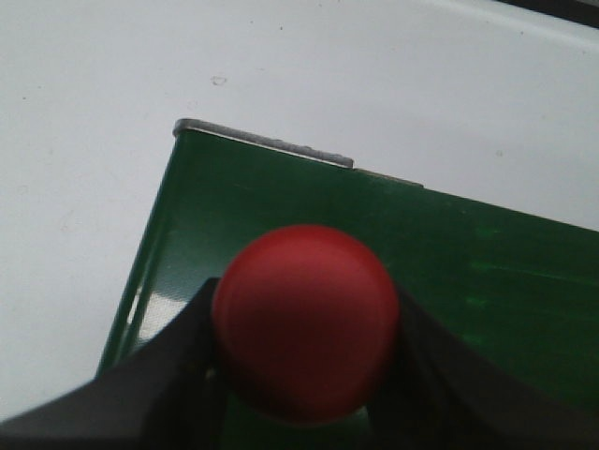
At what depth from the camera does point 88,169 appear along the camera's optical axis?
0.262 meters

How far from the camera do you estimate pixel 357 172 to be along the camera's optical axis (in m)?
0.204

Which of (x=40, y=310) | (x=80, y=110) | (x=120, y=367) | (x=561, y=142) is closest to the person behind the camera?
(x=120, y=367)

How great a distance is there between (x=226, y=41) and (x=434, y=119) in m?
0.144

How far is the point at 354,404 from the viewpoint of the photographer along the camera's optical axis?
0.093 m

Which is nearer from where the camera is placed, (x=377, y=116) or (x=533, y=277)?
(x=533, y=277)

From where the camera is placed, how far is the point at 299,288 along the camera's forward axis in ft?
0.320

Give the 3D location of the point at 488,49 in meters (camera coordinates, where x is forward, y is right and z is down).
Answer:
(0.318, 0.129, -0.106)

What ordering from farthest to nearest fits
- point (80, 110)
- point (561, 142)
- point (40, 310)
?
point (561, 142), point (80, 110), point (40, 310)

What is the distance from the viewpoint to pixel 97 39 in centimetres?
28.9

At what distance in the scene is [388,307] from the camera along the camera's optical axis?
0.326ft

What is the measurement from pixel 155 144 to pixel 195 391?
0.692 ft

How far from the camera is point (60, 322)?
23.8 centimetres

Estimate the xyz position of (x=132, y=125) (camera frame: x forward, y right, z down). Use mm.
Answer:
(273, -99, -47)

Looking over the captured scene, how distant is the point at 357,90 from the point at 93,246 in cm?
18.4

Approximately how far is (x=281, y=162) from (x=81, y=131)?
0.138 m

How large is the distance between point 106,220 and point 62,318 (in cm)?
5.4

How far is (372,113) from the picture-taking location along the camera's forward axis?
29.3 cm

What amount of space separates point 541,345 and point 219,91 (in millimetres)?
220

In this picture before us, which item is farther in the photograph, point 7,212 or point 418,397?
point 7,212

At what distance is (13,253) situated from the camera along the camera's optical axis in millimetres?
246

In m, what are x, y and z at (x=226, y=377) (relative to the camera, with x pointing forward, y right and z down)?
(0.096, -0.015, 0.036)

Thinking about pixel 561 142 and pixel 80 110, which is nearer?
pixel 80 110
